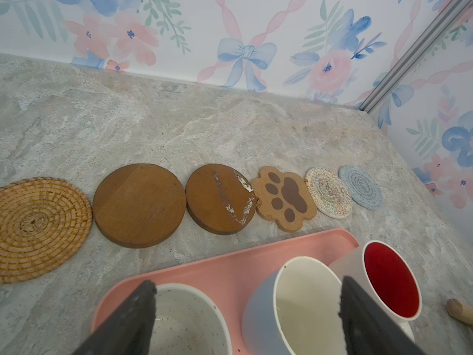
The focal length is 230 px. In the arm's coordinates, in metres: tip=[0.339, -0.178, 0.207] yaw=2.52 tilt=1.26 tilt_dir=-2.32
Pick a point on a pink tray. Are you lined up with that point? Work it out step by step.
Pink tray: at (227, 276)
Where the gripper would land if it went straight down: (176, 346)
Gap right in the picture ≈ 0.050 m
Gap up in the picture ≈ 0.066 m
Picture right, in the arm's axes = (cos(yaw), sin(yaw)) = (cos(2.52), sin(2.52)) = (-0.813, 0.582)
Picture up, in the arm's axes = (-sin(yaw), cos(yaw)) = (-0.582, -0.813)
Move = gap right × picture right + gap up × picture up = 0.050 × (-0.813, 0.582) + 0.066 × (-0.582, -0.813) = (-0.079, -0.025) m
New position = tip + move = (0.339, -0.178) + (-0.079, -0.025) = (0.260, -0.203) m
Distance to move = √((-0.079)² + (-0.025)²) = 0.083 m
Lined up (within 0.02 m)? 0.083 ≥ 0.02, so no
